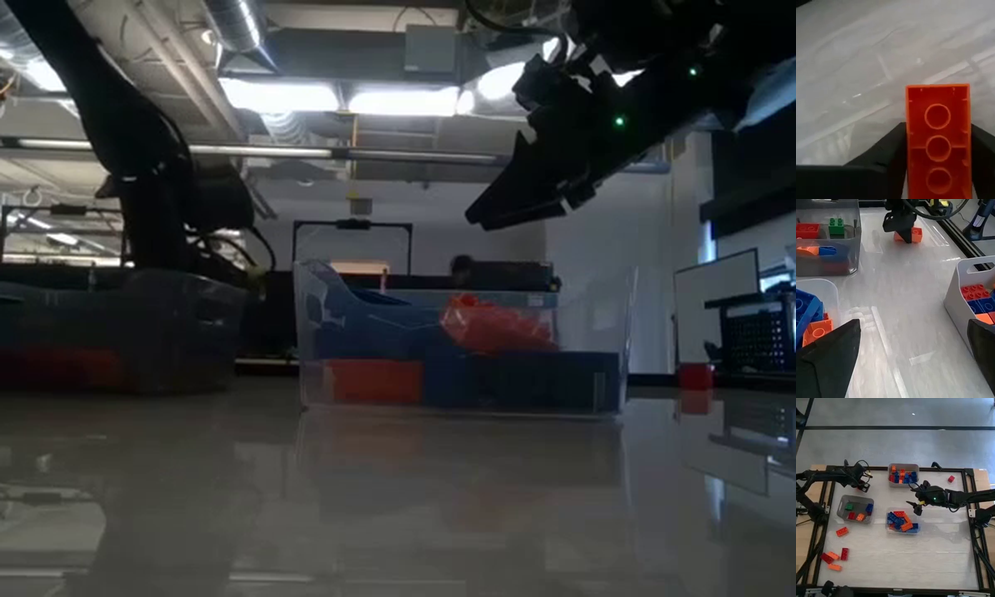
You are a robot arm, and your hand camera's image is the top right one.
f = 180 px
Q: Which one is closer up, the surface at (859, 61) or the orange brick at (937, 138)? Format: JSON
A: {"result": "orange brick at (937, 138)"}
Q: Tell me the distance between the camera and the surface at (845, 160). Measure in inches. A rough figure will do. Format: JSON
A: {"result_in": 5}
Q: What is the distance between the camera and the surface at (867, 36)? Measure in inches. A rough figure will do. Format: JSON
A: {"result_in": 5}
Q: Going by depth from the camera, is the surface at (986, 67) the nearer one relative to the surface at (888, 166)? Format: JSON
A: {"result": false}
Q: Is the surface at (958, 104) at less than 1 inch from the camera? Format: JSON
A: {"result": false}
